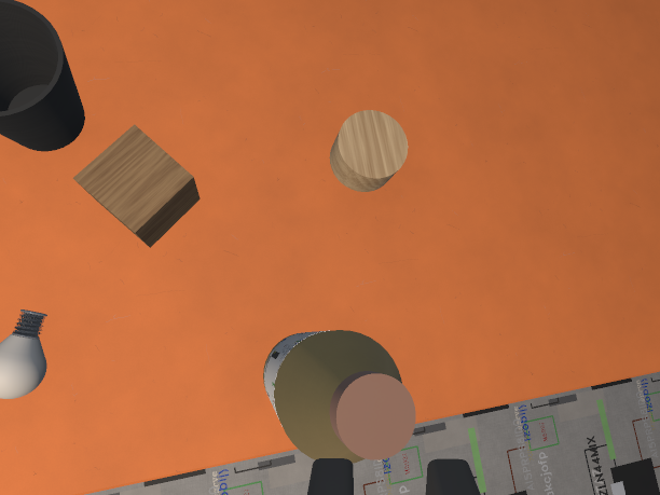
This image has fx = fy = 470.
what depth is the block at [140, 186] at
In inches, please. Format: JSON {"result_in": 12.4}
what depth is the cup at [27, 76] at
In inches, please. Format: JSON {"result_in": 13.9}
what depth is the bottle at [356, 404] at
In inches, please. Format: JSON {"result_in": 6.7}
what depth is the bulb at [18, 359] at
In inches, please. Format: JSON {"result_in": 11.8}
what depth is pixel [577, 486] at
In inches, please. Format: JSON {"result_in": 43.4}
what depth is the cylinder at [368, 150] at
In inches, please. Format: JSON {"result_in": 14.6}
